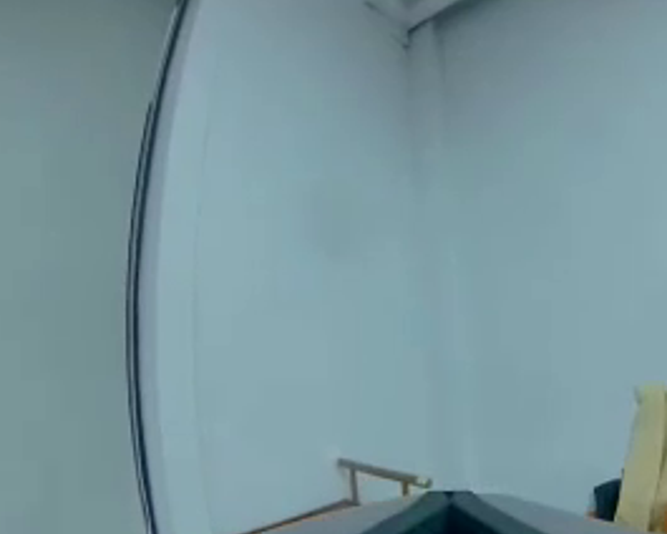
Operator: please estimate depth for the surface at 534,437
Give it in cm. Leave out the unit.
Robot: 114.2
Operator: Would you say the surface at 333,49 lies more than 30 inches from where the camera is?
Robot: yes
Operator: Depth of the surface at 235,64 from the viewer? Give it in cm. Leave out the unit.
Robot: 121.6
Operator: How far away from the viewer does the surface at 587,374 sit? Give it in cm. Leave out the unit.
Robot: 103.4
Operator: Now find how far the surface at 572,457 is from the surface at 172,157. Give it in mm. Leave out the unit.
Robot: 1562
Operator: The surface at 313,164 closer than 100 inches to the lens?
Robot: yes
